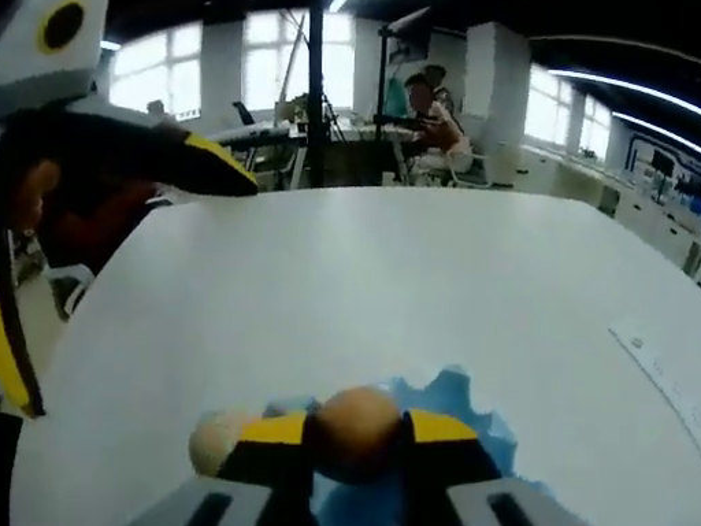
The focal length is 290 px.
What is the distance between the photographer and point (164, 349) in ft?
0.59

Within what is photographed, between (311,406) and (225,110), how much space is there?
4420 millimetres

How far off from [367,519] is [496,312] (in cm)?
20.5

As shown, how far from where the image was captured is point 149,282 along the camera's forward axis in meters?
0.25

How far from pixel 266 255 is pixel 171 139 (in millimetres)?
201

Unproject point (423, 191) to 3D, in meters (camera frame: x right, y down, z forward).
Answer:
(0.144, -0.144, 0.545)

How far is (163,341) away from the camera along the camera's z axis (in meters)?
0.19

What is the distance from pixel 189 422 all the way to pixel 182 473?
0.113ft

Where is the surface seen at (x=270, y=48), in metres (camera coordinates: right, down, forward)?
(-1.150, -3.065, 3.132)

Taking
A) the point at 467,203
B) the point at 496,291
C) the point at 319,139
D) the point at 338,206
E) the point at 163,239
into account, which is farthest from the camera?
the point at 319,139

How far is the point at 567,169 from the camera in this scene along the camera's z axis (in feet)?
7.04

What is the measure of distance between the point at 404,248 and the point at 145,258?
32.4 cm

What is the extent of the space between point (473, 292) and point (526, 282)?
0.263 feet

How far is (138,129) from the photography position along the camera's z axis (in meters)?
0.10

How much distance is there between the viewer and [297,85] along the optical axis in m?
3.45

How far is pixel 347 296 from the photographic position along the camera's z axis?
9.80 inches

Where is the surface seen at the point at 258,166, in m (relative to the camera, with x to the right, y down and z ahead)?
(-0.689, -0.726, 1.985)

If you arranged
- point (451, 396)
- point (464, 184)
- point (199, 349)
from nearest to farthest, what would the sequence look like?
1. point (451, 396)
2. point (199, 349)
3. point (464, 184)

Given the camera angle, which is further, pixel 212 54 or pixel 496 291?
pixel 212 54

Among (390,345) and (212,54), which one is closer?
(390,345)

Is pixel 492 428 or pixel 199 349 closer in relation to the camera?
pixel 492 428

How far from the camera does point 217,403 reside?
0.490 ft

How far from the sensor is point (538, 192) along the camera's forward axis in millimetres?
2449
